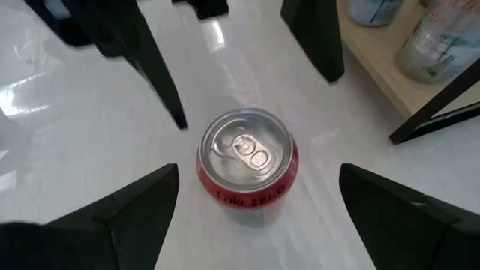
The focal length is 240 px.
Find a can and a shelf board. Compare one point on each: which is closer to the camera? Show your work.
Can: at (247, 169), depth ≈ 13.6 cm
Shelf board: at (390, 75), depth ≈ 25.0 cm
Comparison: 13.6 < 25.0
Closer: can
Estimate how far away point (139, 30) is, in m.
0.105
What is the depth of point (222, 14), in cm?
16.1
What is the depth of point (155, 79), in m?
0.108
